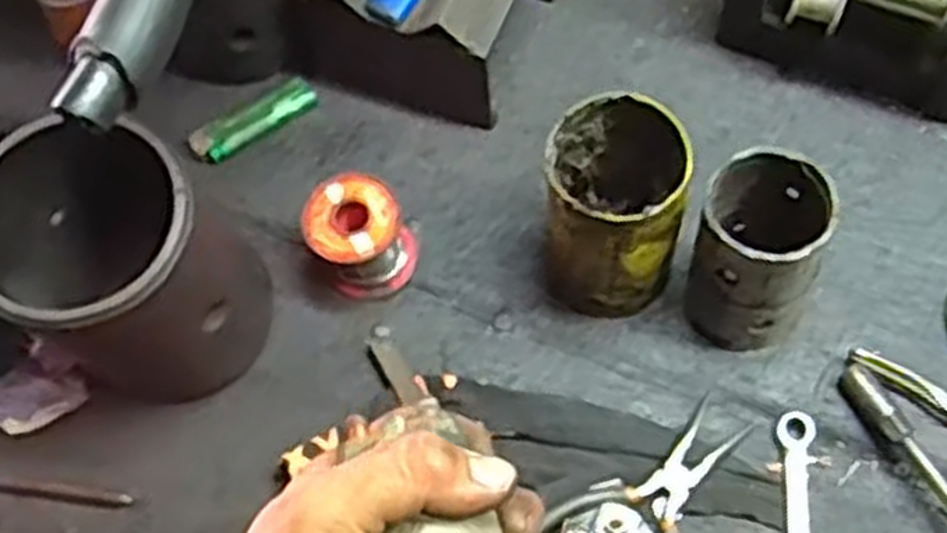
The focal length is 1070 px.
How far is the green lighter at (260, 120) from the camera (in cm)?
66.1
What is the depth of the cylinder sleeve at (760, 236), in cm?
58.6
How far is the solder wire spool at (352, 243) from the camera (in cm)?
61.1
